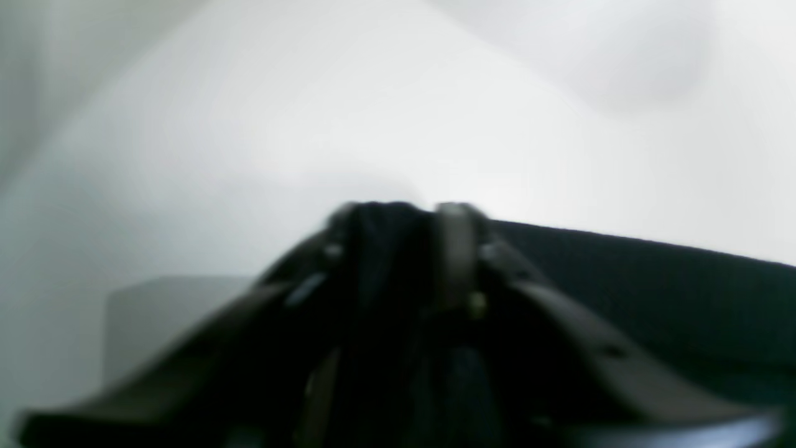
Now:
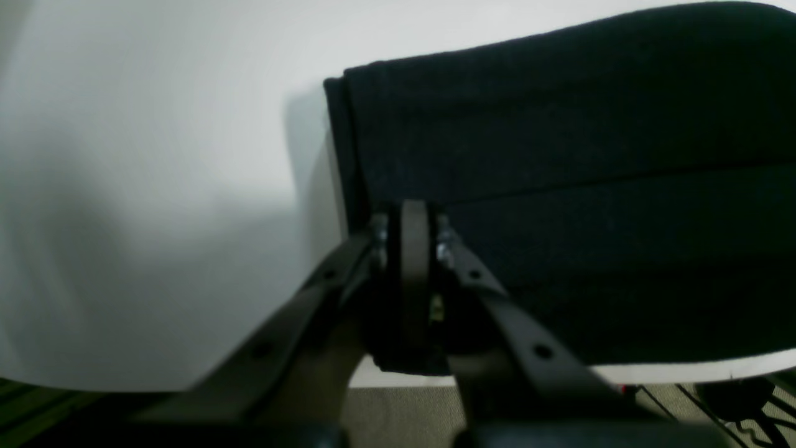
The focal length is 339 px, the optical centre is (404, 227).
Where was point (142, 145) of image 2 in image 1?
out of view
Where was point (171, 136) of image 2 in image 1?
out of view
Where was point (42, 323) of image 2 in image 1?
out of view
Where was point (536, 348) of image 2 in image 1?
on the gripper
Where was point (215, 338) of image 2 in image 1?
out of view
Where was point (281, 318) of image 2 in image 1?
on the gripper
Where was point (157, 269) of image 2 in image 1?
out of view
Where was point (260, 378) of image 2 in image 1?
on the gripper
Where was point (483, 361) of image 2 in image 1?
on the gripper
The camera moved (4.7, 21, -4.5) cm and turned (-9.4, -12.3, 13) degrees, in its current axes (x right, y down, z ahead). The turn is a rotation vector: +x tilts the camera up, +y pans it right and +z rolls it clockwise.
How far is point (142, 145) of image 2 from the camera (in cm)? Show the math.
Same point in image 1: out of view, so can't triangulate
Depth by eye ≈ 19.9 cm
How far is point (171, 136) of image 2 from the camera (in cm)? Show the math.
Same point in image 1: out of view, so can't triangulate
Depth by eye ≈ 19.6 cm
